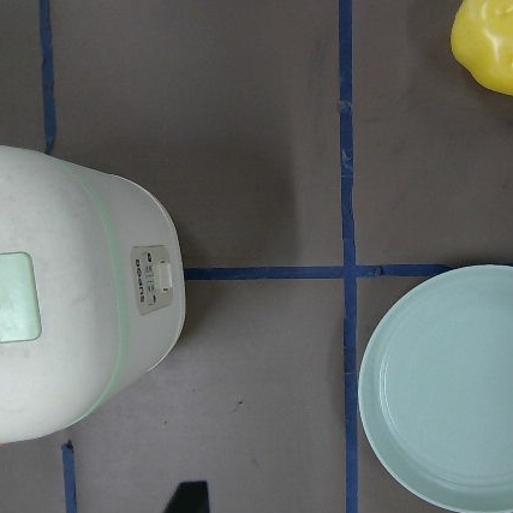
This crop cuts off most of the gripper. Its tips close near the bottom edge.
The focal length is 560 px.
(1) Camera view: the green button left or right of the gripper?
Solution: Left, judging by the image.
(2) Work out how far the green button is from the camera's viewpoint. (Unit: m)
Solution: About 0.281m from the camera.
